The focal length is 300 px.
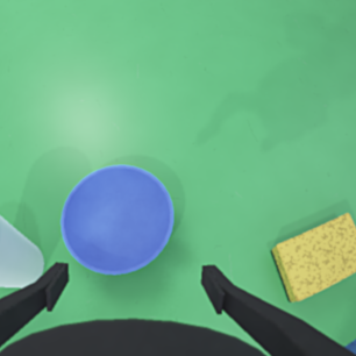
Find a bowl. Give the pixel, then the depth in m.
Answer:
(116, 219), 0.301 m

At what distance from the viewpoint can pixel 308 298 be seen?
0.858 ft

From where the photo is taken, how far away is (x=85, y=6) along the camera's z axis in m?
0.480

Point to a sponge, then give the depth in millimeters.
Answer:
[319, 257], 253 millimeters

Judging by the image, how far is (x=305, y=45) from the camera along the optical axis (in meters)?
0.404

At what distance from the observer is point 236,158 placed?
1.079 ft

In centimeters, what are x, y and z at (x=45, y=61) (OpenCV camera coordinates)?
(-20.5, -18.4, 41.8)

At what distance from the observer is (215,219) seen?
0.301 metres

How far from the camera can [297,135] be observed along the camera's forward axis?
33.8 centimetres

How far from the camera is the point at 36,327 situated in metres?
0.256

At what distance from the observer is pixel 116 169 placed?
30.2 centimetres
